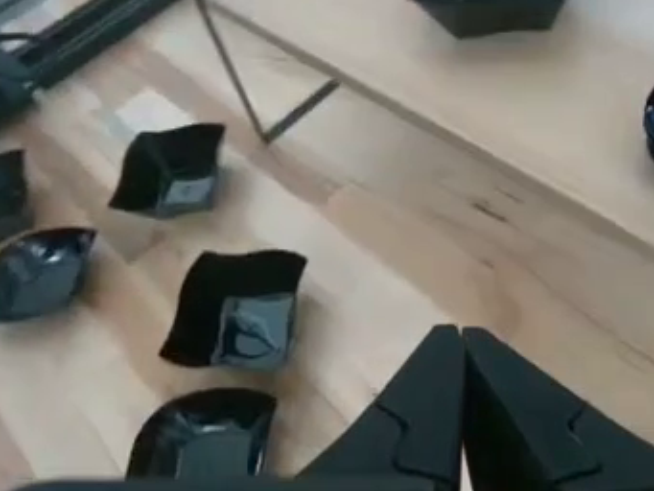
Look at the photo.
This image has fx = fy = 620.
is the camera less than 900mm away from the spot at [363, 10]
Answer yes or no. Yes.
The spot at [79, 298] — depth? Approx. 546mm.
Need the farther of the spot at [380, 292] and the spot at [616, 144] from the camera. The spot at [380, 292].
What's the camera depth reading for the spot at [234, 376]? Approx. 449mm.
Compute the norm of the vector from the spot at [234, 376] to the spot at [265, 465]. Approx. 71mm.
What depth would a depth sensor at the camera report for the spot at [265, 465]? Approx. 401mm.
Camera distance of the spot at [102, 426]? Approx. 460mm.
